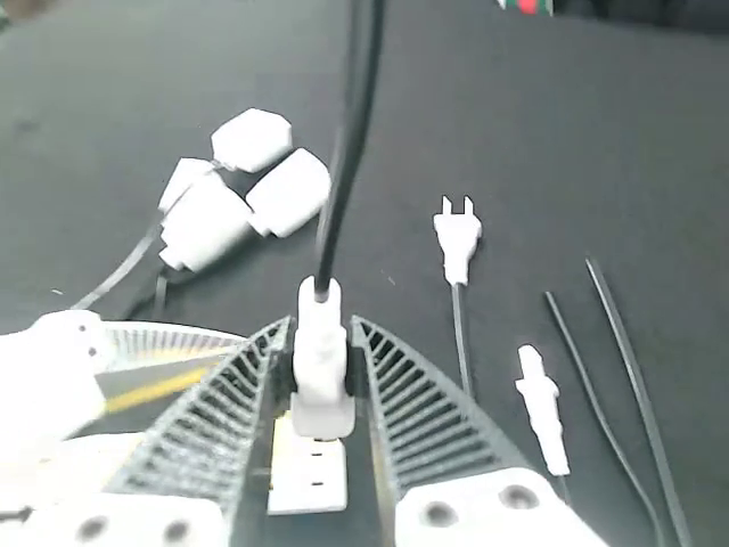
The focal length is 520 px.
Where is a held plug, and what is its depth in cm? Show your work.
Position in the image: (320, 370)
Edges: (293, 358), (346, 358)
Size in pixels = 346 − 293 = 53 px
Actual size ≈ 1.2 cm
Depth = focal length × actual size ÷ size in pixels = 520 × 1.2 ÷ 53 = 11.8 cm
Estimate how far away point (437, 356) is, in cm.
25.9
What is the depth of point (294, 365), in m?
0.120
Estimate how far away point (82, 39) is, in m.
0.518
